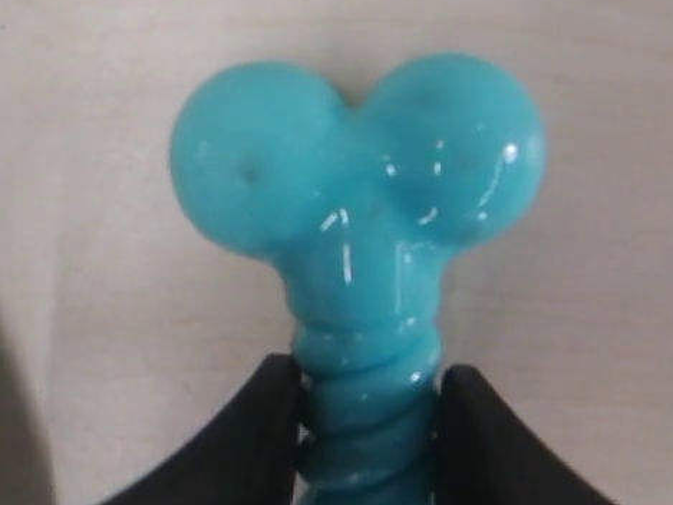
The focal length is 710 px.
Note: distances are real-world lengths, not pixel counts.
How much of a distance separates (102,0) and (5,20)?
17 millimetres

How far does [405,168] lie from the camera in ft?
0.34

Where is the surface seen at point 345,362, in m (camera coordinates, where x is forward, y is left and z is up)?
(0.110, -0.001, -0.017)

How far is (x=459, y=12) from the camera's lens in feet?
0.40

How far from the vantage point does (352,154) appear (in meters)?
0.10

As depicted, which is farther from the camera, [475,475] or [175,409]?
[175,409]

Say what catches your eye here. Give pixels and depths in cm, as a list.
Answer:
- bone (363, 251): 10.5 cm

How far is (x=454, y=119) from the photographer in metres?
0.10

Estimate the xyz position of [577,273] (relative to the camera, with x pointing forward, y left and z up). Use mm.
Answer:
(132, -45, -4)

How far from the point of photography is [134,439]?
138 mm

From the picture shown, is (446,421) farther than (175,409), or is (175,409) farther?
(175,409)

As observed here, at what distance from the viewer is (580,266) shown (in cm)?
13.2

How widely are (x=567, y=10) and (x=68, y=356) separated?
0.362 feet

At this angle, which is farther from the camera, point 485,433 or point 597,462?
point 597,462

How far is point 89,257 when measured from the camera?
5.17 inches

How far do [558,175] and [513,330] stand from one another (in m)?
0.03

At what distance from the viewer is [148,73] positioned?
0.12m

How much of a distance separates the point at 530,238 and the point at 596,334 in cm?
2.3
